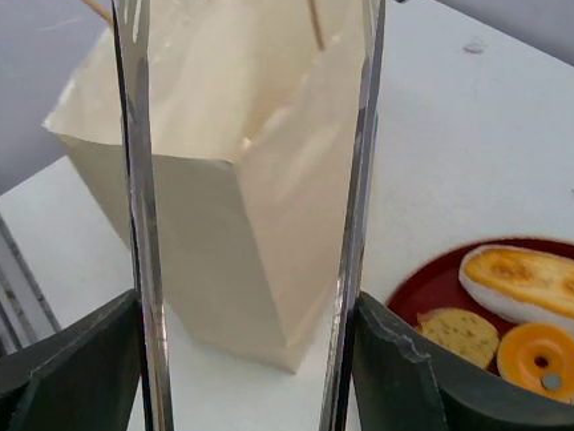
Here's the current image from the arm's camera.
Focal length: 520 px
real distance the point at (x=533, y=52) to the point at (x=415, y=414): 74.7 cm.
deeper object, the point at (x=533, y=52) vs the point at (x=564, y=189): The point at (x=533, y=52).
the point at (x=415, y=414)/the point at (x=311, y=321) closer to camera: The point at (x=415, y=414).
